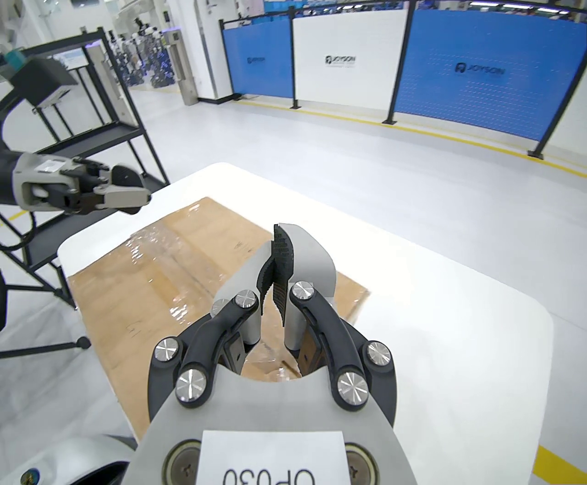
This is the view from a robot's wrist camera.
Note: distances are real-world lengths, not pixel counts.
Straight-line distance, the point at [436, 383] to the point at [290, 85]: 12 ft.
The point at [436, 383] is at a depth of 1 ft.
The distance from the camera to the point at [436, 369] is 1 ft.
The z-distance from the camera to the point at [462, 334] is 1 ft.
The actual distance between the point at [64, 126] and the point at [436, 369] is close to 14 ft.
